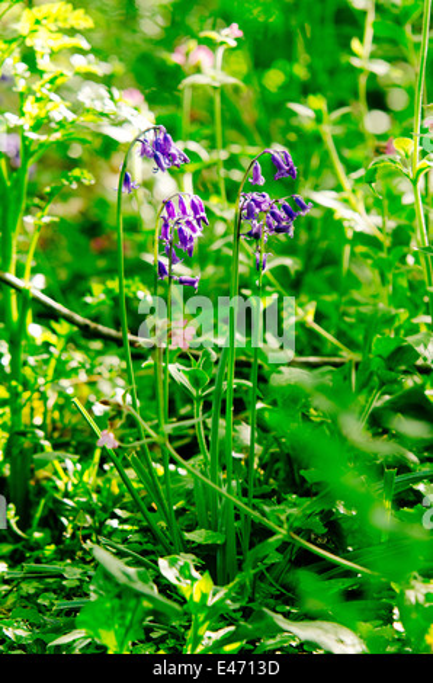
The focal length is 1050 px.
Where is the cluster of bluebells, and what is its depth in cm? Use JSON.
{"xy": [269, 208], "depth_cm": 72.0}
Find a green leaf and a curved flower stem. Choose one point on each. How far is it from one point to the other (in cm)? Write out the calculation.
Green leaf: pixel (382, 166), depth ~ 78.3 cm
Curved flower stem: pixel (231, 378), depth ~ 72.8 cm
Offset in the image plane ~ 19.2 cm
Depth offset = 78.3 - 72.8 = 5.5 cm
Straight-line distance = sqrt(offset in the image plane**2 + depth offset**2) = sqrt(19.2**2 + 5.5**2) = 20.0 cm
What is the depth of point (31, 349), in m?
0.938
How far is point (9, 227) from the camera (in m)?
0.886
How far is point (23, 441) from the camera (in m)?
0.876
